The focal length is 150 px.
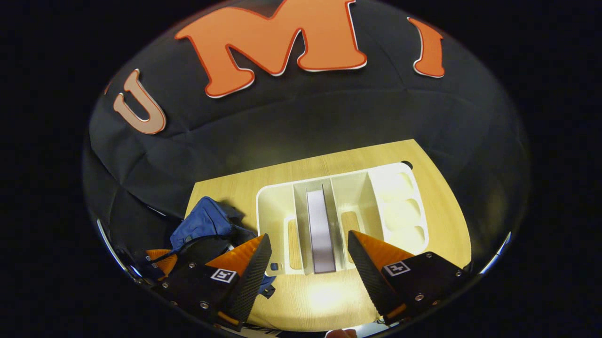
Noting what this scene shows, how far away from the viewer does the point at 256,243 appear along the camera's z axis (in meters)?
0.12

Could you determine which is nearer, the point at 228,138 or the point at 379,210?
the point at 379,210

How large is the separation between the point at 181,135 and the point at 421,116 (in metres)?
0.82

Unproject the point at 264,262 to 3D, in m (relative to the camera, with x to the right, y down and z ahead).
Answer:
(-0.033, 0.091, 0.109)

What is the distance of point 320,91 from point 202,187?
0.71 meters

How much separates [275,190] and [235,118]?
0.794 ft

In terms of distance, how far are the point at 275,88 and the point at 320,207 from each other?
294 mm

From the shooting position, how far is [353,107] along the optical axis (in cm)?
35.3

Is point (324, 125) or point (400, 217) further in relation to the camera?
point (324, 125)

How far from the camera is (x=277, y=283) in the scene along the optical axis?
321mm

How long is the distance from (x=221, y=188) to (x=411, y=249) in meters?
0.71

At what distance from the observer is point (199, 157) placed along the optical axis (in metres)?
0.47

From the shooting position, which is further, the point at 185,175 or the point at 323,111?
the point at 185,175

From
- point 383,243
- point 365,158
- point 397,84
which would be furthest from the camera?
point 365,158

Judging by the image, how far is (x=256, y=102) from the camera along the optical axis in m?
0.31

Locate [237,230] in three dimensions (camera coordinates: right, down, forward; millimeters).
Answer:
(-194, 196, 393)

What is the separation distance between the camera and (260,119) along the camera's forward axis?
36.9 cm

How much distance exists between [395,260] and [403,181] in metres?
0.26

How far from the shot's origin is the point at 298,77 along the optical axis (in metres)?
0.26

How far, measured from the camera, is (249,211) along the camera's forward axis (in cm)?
50.2

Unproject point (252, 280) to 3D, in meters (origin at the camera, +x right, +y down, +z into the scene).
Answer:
(-0.034, 0.084, 0.074)

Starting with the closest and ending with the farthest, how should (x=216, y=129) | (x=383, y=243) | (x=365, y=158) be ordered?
(x=383, y=243)
(x=216, y=129)
(x=365, y=158)

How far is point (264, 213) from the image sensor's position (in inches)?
13.25
